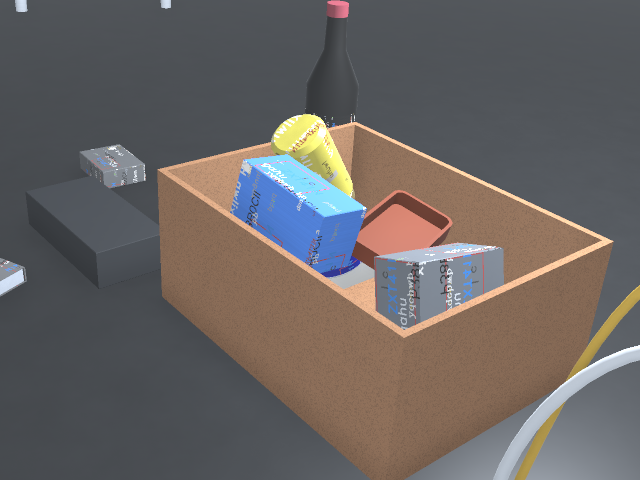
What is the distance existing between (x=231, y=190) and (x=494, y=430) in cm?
41.9

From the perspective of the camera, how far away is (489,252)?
85.8cm

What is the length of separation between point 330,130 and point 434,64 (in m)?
0.972

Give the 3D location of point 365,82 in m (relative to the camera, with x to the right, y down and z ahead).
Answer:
(0.099, -0.344, 1.832)

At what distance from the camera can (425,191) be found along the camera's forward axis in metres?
1.042

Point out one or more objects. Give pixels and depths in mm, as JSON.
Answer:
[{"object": "tray", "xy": [399, 227], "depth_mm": 956}]

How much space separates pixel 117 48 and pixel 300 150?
115.2 cm

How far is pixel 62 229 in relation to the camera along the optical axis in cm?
107.8

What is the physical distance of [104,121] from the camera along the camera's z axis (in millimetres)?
1537

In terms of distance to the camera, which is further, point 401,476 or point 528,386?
point 528,386

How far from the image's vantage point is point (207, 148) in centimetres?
145.3

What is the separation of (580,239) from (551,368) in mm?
139

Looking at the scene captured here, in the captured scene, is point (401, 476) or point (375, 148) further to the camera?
point (375, 148)

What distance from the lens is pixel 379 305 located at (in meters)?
0.848

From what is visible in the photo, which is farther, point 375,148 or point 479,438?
point 375,148

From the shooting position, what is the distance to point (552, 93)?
6.038ft

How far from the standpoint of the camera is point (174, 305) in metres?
1.009

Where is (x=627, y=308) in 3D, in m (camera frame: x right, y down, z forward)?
(0.191, 0.043, 0.522)
